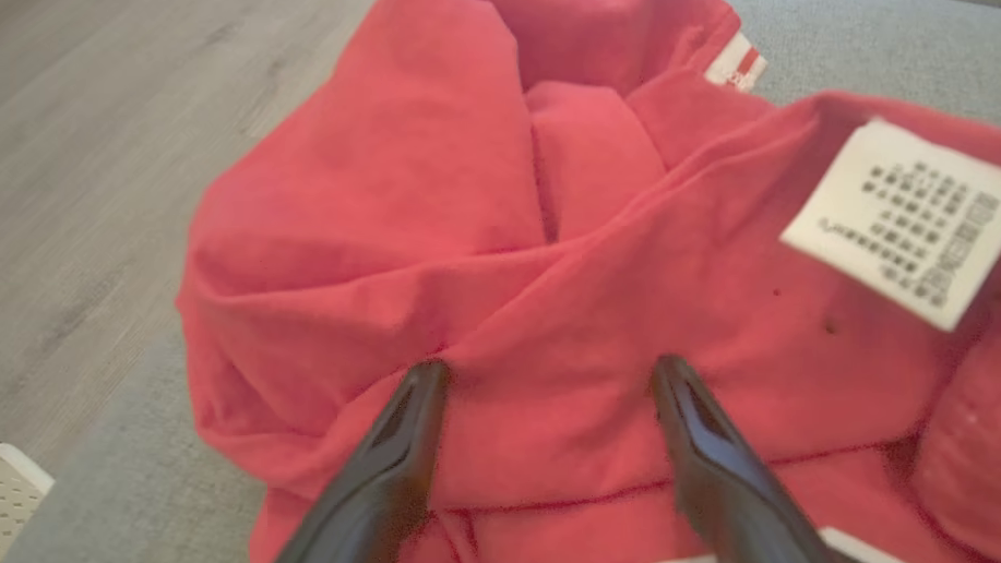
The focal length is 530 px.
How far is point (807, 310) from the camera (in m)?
0.091
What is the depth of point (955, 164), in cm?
7.6
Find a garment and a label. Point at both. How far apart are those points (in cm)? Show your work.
Garment: at (558, 272), depth ≈ 9.1 cm
Label: at (907, 220), depth ≈ 7.4 cm
Difference across the image ≈ 4.9 cm
Depth difference = 9.1 - 7.4 = 1.7 cm
Total distance = sqrt(difference across the image^2 + depth difference^2) = sqrt(4.9^2 + 1.7^2) = 5.2 cm
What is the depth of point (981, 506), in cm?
7.7
